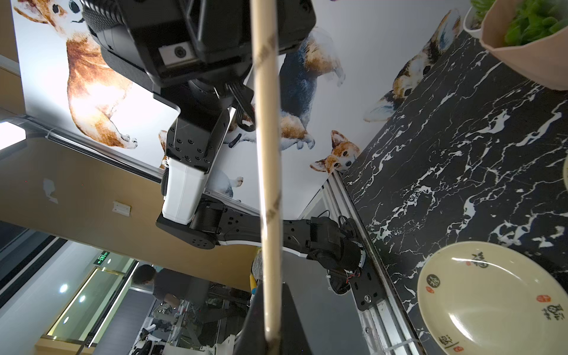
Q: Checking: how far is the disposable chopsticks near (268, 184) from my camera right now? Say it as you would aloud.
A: five centimetres
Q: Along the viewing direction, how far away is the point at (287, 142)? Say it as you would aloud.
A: sixty-five centimetres
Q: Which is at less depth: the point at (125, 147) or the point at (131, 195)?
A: the point at (125, 147)
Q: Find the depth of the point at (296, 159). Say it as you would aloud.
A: sixty-eight centimetres
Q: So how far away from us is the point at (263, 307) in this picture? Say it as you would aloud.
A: seven centimetres
